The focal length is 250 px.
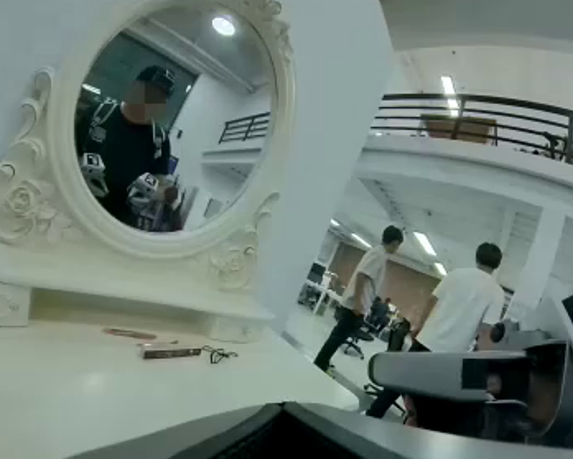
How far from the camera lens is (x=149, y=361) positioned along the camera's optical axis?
364mm

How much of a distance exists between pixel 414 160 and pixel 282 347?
111.74 inches

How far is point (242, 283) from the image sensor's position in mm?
712

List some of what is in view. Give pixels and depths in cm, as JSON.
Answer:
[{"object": "pencil", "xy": [130, 333], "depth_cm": 41.9}]

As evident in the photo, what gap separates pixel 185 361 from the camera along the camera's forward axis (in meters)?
0.414

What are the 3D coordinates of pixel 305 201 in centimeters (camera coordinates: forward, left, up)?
(84.9, -6.3, 9.5)

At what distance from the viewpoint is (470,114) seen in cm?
271.5

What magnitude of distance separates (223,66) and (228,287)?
58.1 centimetres

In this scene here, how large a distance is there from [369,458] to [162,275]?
59.9 cm

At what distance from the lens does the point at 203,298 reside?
56.3 cm

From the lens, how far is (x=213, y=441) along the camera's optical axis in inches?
2.33

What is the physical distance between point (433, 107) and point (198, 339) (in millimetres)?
3693

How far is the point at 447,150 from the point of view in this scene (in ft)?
8.117

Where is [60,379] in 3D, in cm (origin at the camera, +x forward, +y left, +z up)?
(22.3, 31.2, -18.6)

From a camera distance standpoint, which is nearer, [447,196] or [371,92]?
[371,92]

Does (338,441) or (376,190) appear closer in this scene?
(338,441)

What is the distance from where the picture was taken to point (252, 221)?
69.5 cm

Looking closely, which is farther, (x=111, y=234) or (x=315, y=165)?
(x=315, y=165)
